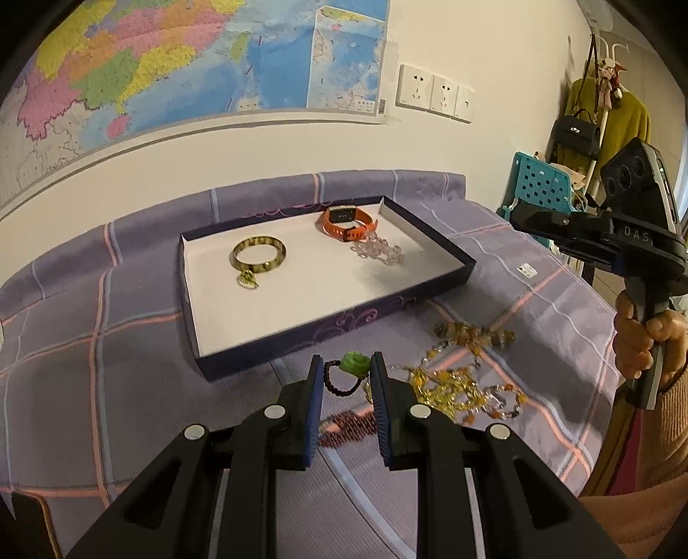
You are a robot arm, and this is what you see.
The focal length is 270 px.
[INFO] point (272, 167) z-depth: 36.4 cm
[INFO] point (198, 393) z-depth: 16.4 cm
[INFO] point (299, 369) distance to camera: 19.4 cm
